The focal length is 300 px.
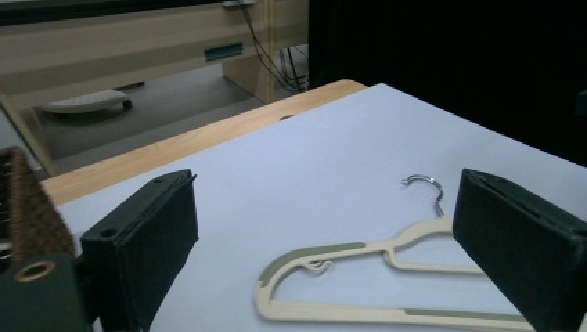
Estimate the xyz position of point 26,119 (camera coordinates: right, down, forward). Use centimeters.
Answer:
(-112.3, -19.6, 125.3)

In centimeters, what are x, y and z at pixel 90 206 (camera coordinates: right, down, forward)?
(-25.3, 5.1, 37.1)

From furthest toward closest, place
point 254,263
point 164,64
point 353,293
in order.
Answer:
point 164,64 → point 254,263 → point 353,293

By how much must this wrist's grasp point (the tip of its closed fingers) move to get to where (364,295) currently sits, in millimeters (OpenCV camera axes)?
(59, 118, 178)

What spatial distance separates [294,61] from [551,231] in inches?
84.61

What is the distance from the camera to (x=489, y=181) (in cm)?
7.9

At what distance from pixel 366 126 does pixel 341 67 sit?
3.564 feet

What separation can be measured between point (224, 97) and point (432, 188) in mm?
1693

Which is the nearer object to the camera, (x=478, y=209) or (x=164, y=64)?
(x=478, y=209)

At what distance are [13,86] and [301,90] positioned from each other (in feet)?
4.523

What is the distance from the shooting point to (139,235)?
0.207 feet

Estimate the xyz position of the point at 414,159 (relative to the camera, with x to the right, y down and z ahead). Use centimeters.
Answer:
(18.7, -1.0, 46.6)

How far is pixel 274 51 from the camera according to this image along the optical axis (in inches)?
67.69

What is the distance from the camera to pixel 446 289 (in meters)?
0.297

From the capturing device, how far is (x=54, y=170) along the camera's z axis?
4.231 ft

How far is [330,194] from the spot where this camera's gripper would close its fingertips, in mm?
291

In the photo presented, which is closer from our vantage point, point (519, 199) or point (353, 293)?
point (519, 199)

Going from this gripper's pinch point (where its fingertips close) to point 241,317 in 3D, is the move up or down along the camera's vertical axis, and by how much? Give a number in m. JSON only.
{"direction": "down", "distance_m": 0.130}

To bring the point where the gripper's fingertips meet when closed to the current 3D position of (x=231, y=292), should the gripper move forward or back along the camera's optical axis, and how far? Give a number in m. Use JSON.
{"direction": "forward", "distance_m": 0.176}

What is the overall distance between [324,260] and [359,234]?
5.7 cm

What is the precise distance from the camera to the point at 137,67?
1.320m

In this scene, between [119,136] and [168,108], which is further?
[168,108]

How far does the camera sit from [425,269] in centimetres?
31.1

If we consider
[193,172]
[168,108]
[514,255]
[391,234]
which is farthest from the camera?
[168,108]

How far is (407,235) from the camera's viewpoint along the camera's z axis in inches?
13.52

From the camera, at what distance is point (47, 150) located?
1.442 metres

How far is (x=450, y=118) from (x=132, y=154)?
0.569 meters
